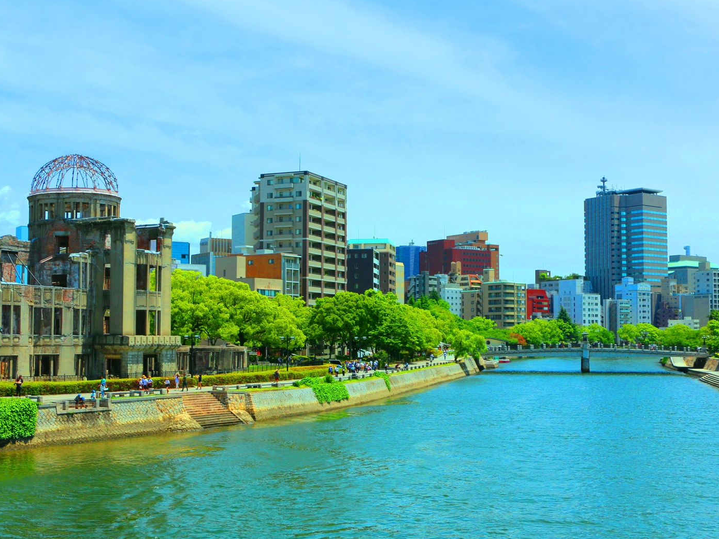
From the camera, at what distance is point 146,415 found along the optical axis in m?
57.6

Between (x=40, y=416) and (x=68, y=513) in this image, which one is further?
(x=40, y=416)

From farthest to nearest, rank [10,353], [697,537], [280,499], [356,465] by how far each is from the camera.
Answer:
[10,353], [356,465], [280,499], [697,537]

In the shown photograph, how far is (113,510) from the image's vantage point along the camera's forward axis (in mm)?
35480

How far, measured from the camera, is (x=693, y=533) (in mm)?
32976

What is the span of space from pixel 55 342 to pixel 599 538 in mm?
50668

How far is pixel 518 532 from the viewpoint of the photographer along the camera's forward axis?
33.0 meters

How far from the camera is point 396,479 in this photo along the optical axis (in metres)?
43.2

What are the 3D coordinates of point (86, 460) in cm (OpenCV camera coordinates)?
(-1627, 1138, 4703)

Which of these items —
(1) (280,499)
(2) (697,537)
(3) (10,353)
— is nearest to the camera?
(2) (697,537)

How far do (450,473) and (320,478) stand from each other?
25.1 feet

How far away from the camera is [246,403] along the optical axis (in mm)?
65887

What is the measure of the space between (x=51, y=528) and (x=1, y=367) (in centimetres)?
3456

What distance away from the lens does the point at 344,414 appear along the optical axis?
74.4m

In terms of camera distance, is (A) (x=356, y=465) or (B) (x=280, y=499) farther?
(A) (x=356, y=465)

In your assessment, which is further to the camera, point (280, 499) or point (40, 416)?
point (40, 416)

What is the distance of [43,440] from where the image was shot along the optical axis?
164ft

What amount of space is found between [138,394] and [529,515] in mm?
34851

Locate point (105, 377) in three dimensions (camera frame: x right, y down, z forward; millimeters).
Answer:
(-22490, 9568, 70112)

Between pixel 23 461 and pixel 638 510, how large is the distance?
33854 millimetres

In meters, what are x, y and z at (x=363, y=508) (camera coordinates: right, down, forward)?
(0.20, 11.16, 36.72)

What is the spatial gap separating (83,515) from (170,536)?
17.0ft

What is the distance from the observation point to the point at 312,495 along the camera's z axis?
39192 mm
